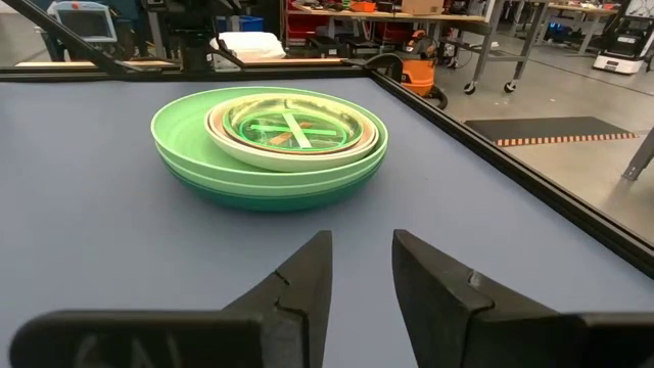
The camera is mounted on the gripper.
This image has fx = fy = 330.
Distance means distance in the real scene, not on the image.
The spot at (529,65) and the spot at (378,50) are 136 inches apart.
In this image, the depth of the spot at (143,235) is roughly 11 inches.
A string stretched from the spot at (143,235) to the spot at (509,292) would measure 11 inches.
The segment joining the spot at (628,281) and the spot at (190,199) has a length of 16 inches.
The distance from the camera to the spot at (378,50) comes out to 116 inches.
Comparing the spot at (529,65) with the spot at (585,137), the nearer to the camera is the spot at (585,137).
Of the spot at (509,292) and the spot at (190,199), the camera is farther from the spot at (190,199).
